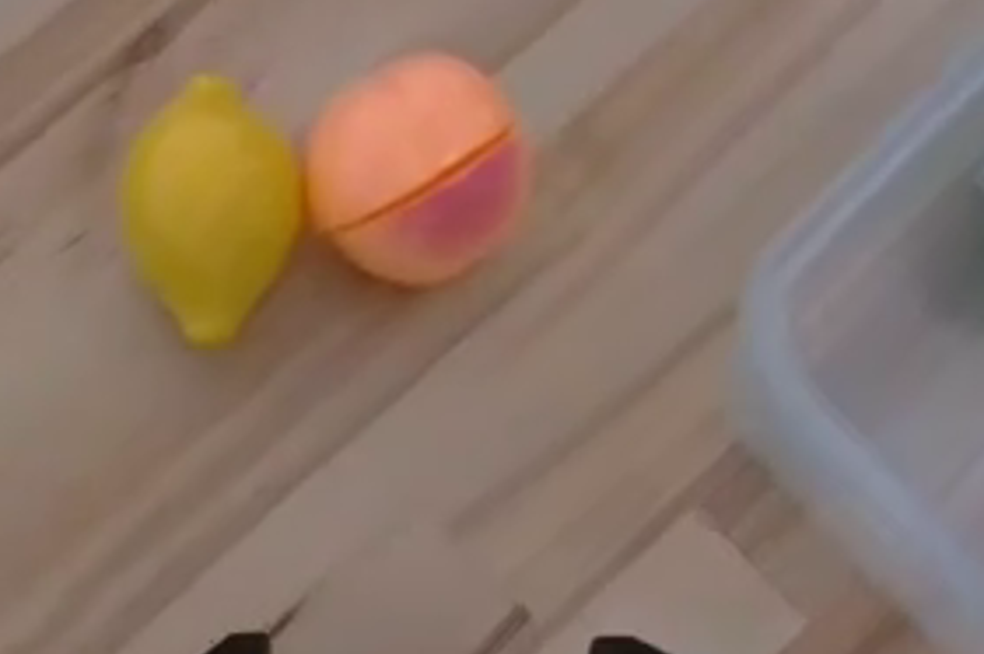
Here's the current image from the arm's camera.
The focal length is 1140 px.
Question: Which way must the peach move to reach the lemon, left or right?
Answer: left

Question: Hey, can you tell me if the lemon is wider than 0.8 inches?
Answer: yep

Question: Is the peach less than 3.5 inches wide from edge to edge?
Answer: yep

